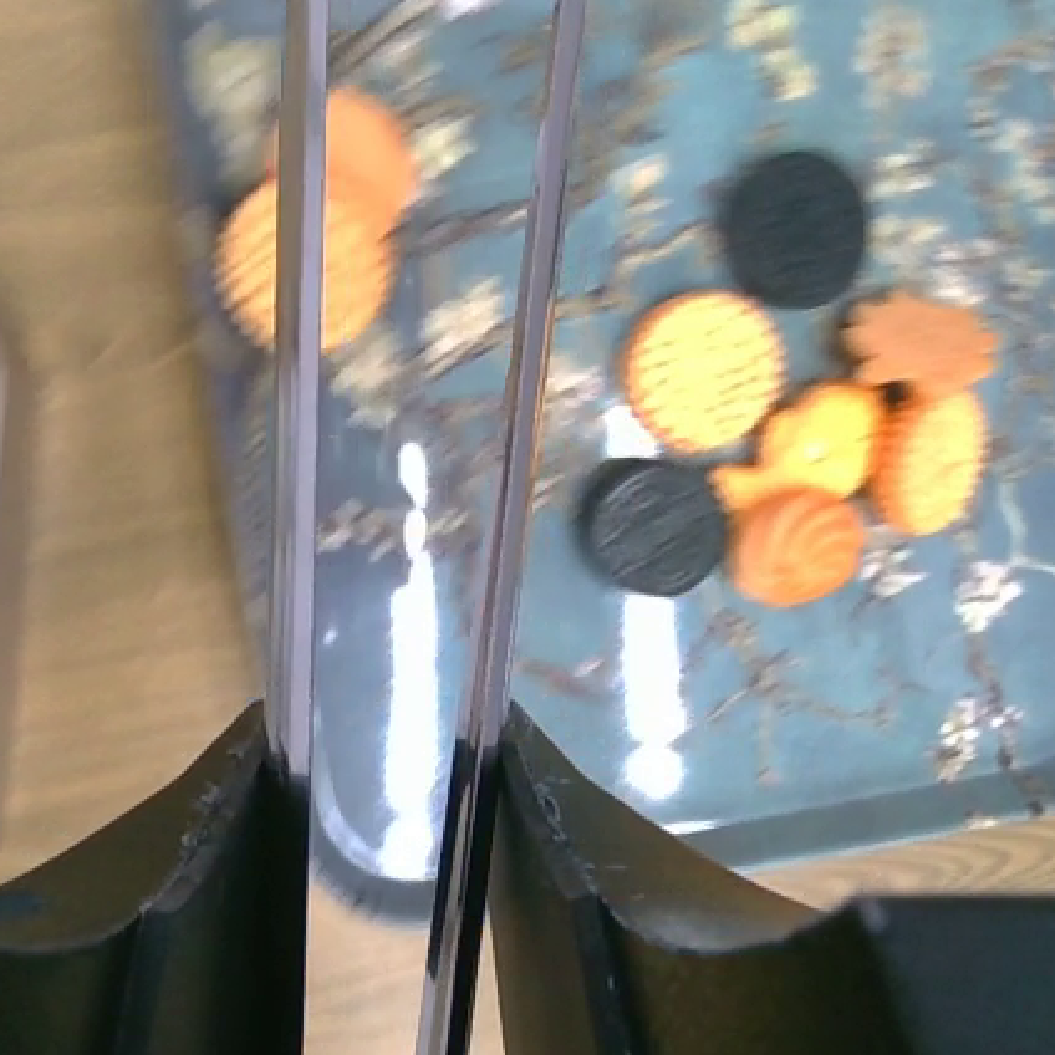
<question>Rotating the image by a full turn, which half holds the round orange cookie at pixel (702, 359), right or left?</question>
<answer>Right.</answer>
<question>If the image were mistakenly rotated a full 360 degrees, which side of centre would the round orange cookie at pixel (702, 359) land on, left or right?</question>
<answer>Right.</answer>
<question>Sliding the camera sideways to centre the black cookie at pixel (792, 222), which way should it move, left or right?</question>
<answer>Right.</answer>
